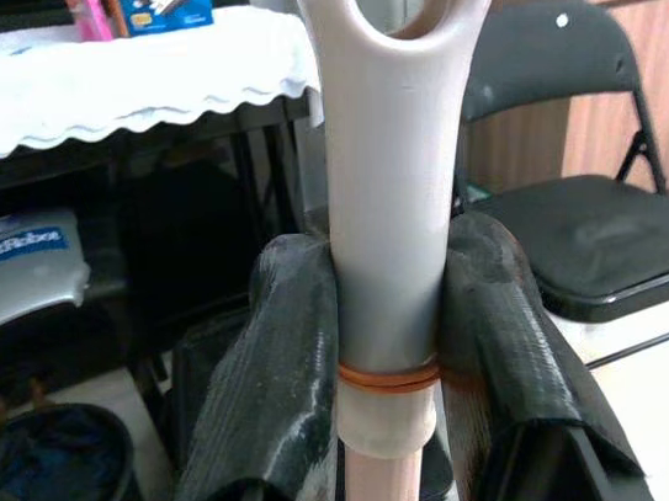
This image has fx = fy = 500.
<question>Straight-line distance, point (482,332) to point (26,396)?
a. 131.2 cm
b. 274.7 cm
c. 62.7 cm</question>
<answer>a. 131.2 cm</answer>
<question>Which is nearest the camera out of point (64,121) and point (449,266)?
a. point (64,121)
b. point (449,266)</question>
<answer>b. point (449,266)</answer>
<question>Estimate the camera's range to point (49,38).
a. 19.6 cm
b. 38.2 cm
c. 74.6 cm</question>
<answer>c. 74.6 cm</answer>
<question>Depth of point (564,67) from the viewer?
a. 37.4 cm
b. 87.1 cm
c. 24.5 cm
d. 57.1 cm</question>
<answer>b. 87.1 cm</answer>
